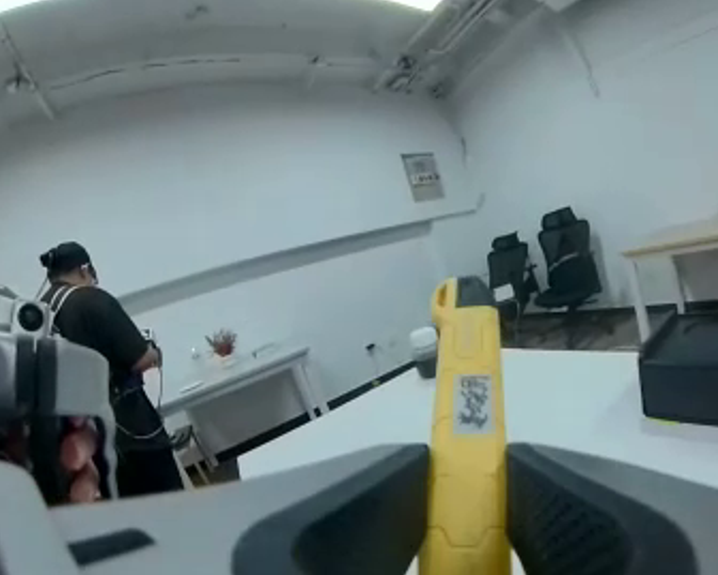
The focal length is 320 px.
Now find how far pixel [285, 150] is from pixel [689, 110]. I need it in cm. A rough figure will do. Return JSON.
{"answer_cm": 347}

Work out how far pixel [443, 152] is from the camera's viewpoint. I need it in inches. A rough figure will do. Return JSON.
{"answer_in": 144}

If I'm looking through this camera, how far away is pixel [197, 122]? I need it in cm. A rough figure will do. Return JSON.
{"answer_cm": 270}

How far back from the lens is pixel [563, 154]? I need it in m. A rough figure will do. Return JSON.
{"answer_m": 2.50}

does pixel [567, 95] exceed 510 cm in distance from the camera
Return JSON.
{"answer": false}

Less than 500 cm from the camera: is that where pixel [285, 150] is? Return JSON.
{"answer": true}

